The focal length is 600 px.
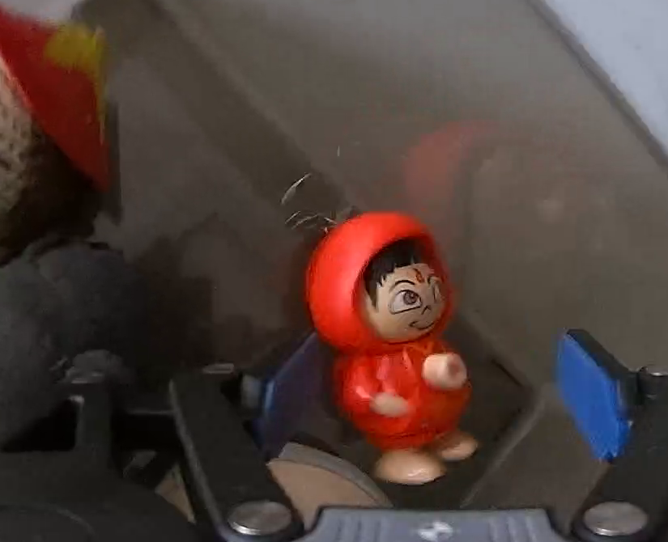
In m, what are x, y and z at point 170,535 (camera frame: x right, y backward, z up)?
(-0.018, -0.059, -0.029)

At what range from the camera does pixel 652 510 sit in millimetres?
55

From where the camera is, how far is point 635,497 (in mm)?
58

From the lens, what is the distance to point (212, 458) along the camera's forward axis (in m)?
0.07

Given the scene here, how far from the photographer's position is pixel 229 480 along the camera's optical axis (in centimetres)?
6.8

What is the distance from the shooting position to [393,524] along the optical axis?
0.196 feet

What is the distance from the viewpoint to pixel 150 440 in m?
0.09

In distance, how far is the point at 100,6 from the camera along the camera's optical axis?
0.19 metres

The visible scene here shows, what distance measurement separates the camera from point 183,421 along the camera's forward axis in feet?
0.26

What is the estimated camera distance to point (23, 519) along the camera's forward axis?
0.192ft
